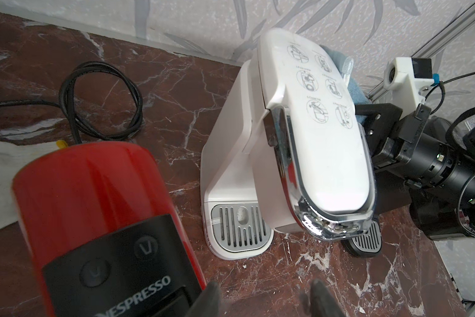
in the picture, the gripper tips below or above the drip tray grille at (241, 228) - below
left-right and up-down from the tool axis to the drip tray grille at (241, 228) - 39 mm left and 133 mm down
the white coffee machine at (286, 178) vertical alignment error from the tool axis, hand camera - 13 mm up
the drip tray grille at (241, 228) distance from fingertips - 241 mm
